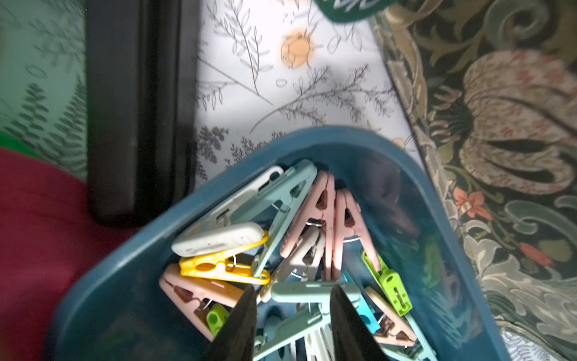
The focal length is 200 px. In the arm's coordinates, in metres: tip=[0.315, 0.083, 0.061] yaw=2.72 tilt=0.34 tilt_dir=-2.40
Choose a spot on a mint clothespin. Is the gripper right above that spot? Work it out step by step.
Mint clothespin: at (312, 292)
Where the gripper would land: (285, 260)
Gap right in the picture ~ 0.015 m
Gap up in the picture ~ -0.013 m
Picture right, in the arm's axes = (cos(yaw), sin(yaw)) = (cos(2.72), sin(2.72)) = (-0.912, 0.409)
Picture up, in the arm's axes = (-sin(yaw), cos(yaw)) = (-0.409, -0.912)
Move = gap right * picture right + gap up * picture up = 0.015 * (-0.912, 0.409) + (-0.013) * (-0.409, -0.912) = (-0.008, 0.018) m
New position = tip + move = (0.315, 0.083) + (-0.008, 0.018) = (0.307, 0.101) m
Length of the move = sqrt((-0.008)**2 + 0.018**2) = 0.01970 m
Lined up (within 0.02 m)? 0.01970 < 0.02, so yes
